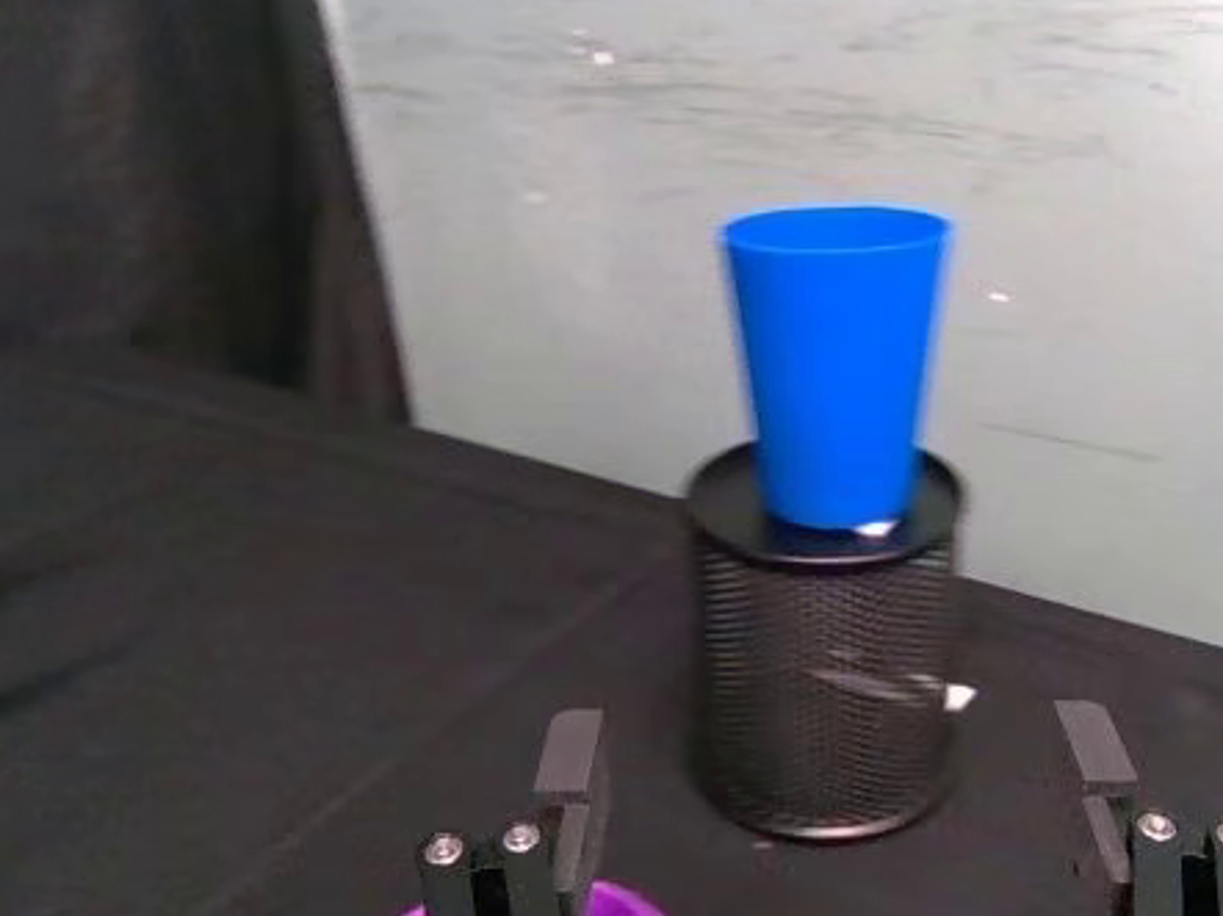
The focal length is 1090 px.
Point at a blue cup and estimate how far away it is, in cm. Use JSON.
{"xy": [839, 280], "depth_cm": 27.5}
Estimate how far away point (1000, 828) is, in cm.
33.0
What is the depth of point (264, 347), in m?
0.979
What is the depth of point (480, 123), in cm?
92.7
